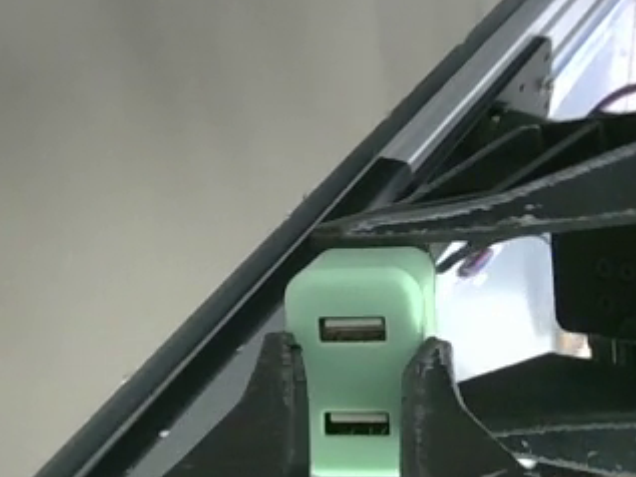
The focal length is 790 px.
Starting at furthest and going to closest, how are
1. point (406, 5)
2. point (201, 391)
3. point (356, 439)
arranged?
point (406, 5) → point (201, 391) → point (356, 439)

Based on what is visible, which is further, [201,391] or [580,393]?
[201,391]

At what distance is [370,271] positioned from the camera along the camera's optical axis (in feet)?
0.475

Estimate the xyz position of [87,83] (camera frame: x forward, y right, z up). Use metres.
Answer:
(0.254, -0.073, 0.049)

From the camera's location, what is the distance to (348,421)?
0.480 feet

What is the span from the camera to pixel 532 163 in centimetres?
19.7

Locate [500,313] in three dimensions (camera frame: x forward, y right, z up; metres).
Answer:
(0.654, 0.154, -0.064)

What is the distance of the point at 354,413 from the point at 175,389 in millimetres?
216

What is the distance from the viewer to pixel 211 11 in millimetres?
287

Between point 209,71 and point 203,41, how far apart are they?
0.012 m

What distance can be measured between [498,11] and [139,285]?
30.3cm

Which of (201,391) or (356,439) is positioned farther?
(201,391)

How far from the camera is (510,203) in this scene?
0.167m

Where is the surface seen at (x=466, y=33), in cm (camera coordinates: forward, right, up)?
(46.0, 8.8, 12.1)

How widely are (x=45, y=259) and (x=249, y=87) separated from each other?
0.355 feet

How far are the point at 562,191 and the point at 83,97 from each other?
0.160m

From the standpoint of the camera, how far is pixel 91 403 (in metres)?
0.302

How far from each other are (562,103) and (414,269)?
516 millimetres

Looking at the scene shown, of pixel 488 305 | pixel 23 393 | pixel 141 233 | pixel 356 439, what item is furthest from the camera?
pixel 488 305

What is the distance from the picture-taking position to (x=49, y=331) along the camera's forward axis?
27.4cm

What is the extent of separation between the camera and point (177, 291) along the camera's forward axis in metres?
0.323

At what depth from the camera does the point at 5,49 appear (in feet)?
0.745
